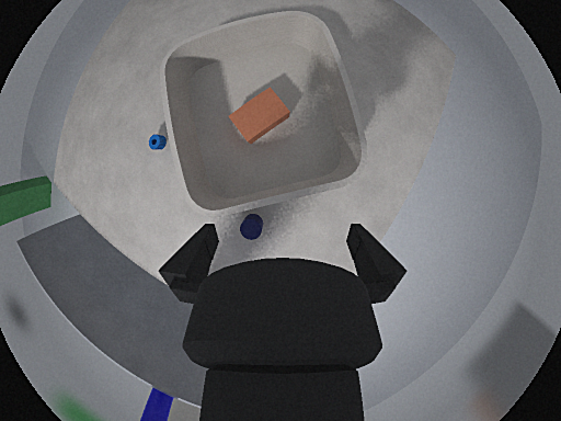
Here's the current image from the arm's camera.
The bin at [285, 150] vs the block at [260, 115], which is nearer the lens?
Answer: the block
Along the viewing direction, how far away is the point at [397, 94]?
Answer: 23.1 cm
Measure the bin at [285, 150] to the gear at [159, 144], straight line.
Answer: 18.9 cm
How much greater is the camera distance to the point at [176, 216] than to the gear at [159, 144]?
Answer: 4.7 cm
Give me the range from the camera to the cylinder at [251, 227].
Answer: 25.1 cm
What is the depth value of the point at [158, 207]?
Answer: 27.3 cm
